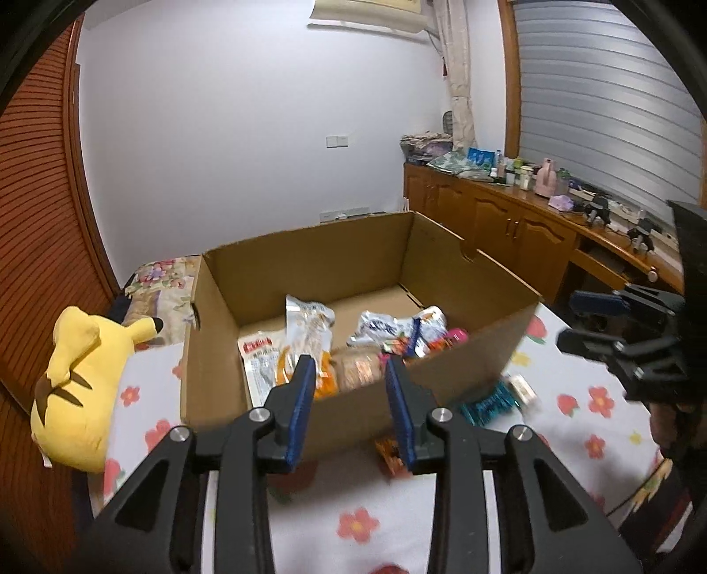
Question: Can you tell me which is farther away, pixel 227,188 or pixel 446,447? Reply in plain English.
Answer: Comparing how far pixel 227,188 and pixel 446,447 are from the camera, the farther is pixel 227,188.

Question: Find the distance between pixel 387,486 and the camera. I need it in m. Round it. Reply in plain English.
Answer: The distance from the camera to pixel 387,486 comes out to 0.2 m.

Question: Estimate depth: pixel 276,154. I need it in m. Round it. Reply in plain English.
Answer: The camera sees pixel 276,154 at a depth of 1.7 m.

Question: Taking pixel 385,285 as the closer one, how much farther is pixel 169,116? I need it in m. Round it. Reply in plain English.
Answer: In this image, pixel 169,116 is behind pixel 385,285 by roughly 0.8 m.

Question: Tell me how far into the scene pixel 403,207 sits, measured from the camera. I need it in m. Round it. Reply in plain English.
Answer: From where the picture was taken, pixel 403,207 is about 2.3 m away.

